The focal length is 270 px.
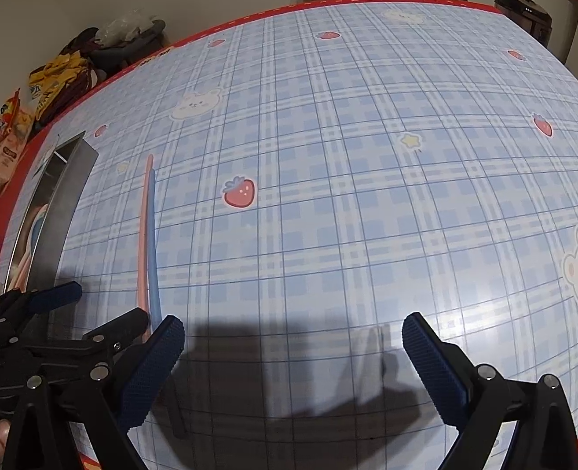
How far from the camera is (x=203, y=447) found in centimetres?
12.6

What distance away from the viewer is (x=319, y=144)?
198 millimetres

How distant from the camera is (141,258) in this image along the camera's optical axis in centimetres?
19.0

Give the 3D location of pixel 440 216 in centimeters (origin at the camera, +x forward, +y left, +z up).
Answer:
(15.3, -9.7, 1.2)

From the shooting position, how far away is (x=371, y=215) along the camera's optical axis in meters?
0.165

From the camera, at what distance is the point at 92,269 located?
0.676 ft

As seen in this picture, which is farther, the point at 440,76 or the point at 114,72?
the point at 114,72

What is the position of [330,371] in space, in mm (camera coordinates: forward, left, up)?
(134, -23, -74)

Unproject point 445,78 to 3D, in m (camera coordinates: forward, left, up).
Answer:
(0.203, -0.156, 0.157)

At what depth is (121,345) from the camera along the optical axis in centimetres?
12.5

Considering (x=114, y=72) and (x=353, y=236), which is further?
(x=114, y=72)

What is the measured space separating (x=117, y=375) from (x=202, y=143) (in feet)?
0.697

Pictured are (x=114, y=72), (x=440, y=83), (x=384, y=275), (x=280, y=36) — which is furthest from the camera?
(x=114, y=72)

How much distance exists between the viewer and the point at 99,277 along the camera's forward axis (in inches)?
7.85

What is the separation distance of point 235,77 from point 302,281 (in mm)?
245

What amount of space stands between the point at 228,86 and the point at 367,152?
181 millimetres

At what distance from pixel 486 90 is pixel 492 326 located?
0.224 meters

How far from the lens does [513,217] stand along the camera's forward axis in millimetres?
139

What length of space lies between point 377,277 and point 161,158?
221mm

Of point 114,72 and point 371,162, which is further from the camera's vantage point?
point 114,72

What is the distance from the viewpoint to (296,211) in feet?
0.586

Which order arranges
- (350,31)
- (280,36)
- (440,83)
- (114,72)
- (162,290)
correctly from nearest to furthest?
(162,290)
(440,83)
(350,31)
(280,36)
(114,72)

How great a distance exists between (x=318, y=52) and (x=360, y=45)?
0.050 metres
